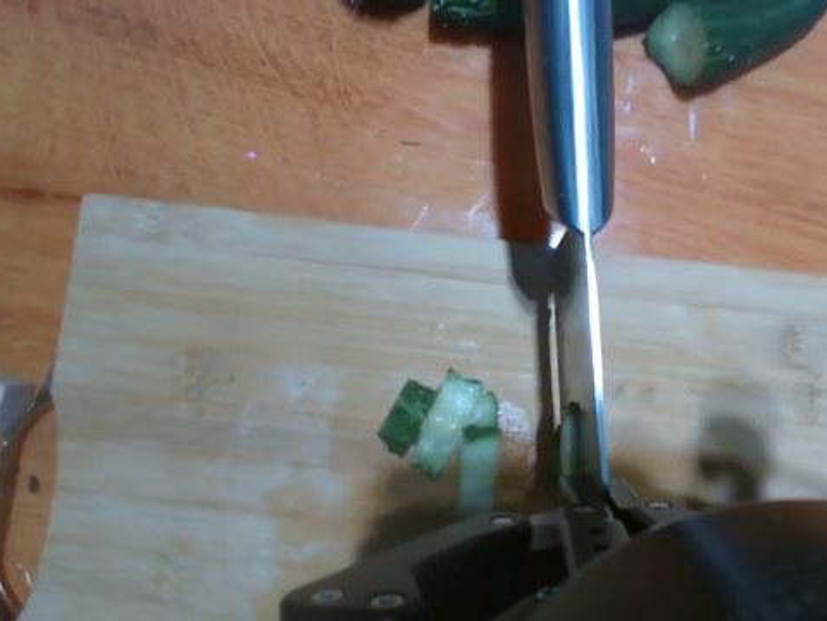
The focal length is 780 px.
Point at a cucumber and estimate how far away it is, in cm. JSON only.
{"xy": [715, 37], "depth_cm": 28.8}
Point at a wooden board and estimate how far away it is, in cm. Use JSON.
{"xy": [255, 321], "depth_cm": 29.6}
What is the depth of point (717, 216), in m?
0.31
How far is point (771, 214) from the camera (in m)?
0.31
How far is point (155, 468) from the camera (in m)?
0.29
